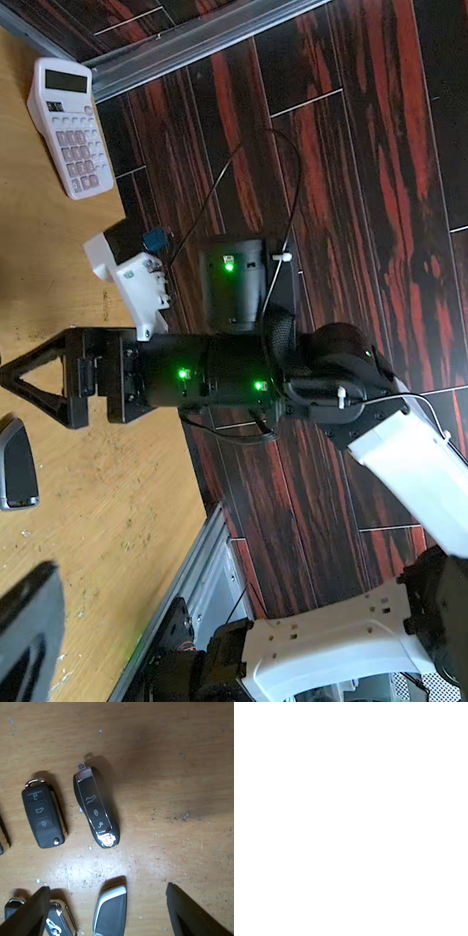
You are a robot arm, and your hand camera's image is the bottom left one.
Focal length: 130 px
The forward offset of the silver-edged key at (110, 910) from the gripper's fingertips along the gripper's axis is 1.2 inches.
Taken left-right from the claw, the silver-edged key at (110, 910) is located 0.2 inches to the right.
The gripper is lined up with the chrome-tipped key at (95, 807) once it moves 0.4 inches to the left and 1.6 inches up.
